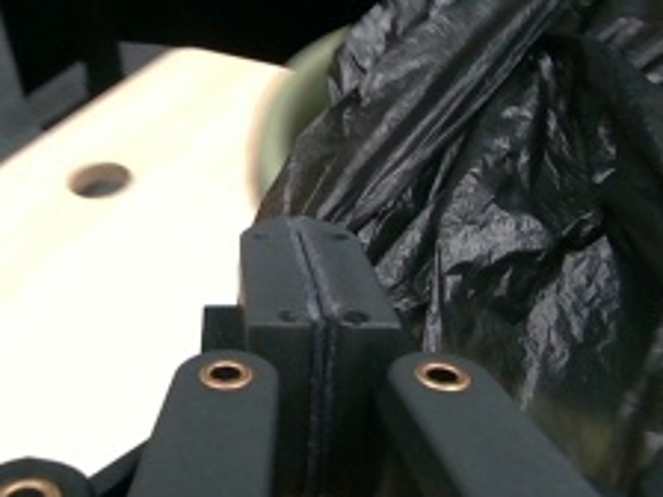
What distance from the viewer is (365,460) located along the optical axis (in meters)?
0.084

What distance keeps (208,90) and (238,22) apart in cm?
107.2

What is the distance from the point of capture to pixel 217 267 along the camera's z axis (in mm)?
421

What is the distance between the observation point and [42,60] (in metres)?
1.548

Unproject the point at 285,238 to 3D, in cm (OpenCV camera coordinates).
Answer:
(-0.8, -0.2, 11.1)

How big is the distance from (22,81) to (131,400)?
4.787ft

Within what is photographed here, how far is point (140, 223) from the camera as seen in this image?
17.72 inches

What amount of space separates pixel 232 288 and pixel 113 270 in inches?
3.18

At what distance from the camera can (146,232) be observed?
443mm

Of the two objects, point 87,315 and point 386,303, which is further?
point 87,315

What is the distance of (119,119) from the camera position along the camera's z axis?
0.557 meters

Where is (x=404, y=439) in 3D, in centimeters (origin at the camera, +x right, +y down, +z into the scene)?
(0.7, 2.0, 7.0)

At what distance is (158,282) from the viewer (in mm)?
405

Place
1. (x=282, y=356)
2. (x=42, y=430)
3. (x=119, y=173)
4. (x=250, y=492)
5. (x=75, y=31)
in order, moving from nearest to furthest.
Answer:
(x=250, y=492) → (x=282, y=356) → (x=42, y=430) → (x=119, y=173) → (x=75, y=31)

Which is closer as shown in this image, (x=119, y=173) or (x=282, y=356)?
(x=282, y=356)

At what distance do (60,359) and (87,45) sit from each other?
1.499 meters

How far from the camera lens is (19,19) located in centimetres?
142.9

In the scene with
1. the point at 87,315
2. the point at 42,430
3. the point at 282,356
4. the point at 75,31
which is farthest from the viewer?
the point at 75,31

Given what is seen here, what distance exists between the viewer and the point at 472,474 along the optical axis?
6.0 cm

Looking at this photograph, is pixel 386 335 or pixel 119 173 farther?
pixel 119 173

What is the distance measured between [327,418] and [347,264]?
2.4 centimetres

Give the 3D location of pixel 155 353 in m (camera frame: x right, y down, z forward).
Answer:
(-0.102, 0.061, 0.363)
